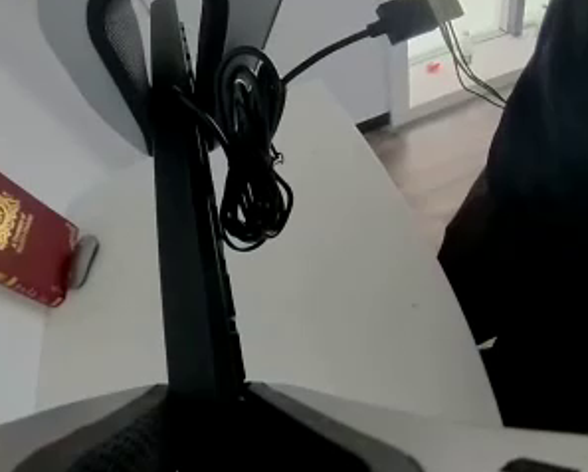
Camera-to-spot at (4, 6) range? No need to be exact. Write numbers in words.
thirty-six centimetres
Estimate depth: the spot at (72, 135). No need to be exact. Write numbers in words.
fifty-seven centimetres
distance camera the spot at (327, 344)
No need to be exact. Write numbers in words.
thirty-one centimetres
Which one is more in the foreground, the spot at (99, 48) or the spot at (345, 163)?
the spot at (99, 48)
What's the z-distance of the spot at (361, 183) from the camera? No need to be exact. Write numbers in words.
forty centimetres
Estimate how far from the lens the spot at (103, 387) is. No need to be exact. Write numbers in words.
thirty-three centimetres
